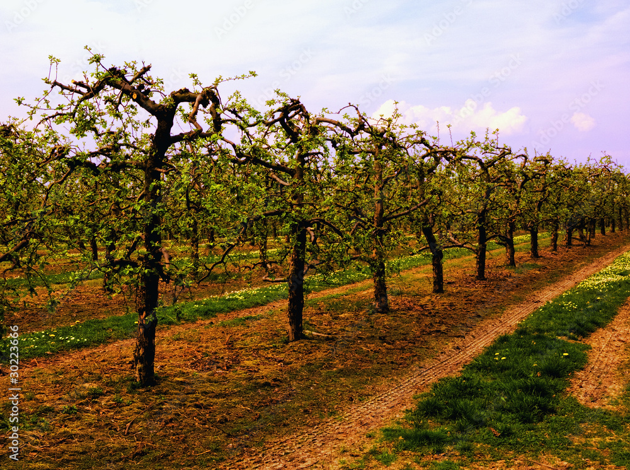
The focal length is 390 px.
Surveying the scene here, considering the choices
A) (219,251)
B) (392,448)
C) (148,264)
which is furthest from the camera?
(219,251)

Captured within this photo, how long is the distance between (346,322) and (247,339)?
4935 millimetres

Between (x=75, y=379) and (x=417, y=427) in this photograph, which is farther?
(x=75, y=379)

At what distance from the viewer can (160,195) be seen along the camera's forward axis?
10750mm

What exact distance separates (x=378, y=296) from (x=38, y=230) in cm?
1483

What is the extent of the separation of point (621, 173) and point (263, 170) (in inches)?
1946

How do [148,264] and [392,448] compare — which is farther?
[148,264]

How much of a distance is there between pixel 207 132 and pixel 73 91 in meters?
3.64

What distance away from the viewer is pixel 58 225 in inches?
385

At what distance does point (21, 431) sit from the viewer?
928 cm

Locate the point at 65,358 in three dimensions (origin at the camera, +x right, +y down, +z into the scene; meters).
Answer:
(-9.40, 4.63, 14.60)

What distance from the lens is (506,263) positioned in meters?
32.4

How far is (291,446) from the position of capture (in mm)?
9180

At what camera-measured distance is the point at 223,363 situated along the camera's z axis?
13727 mm

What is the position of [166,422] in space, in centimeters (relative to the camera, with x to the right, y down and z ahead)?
(-386, 487, 1008)

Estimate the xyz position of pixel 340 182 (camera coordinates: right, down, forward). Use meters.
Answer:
(1.00, -2.06, 15.22)

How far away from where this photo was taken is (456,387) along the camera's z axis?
1140 centimetres

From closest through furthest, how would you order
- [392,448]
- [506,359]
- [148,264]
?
[392,448] → [148,264] → [506,359]

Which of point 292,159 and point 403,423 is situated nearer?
point 403,423

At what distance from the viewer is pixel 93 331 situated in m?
17.4

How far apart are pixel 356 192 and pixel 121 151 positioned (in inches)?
354

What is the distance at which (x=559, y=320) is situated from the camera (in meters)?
16.5

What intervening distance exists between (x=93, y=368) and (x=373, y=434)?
9738mm
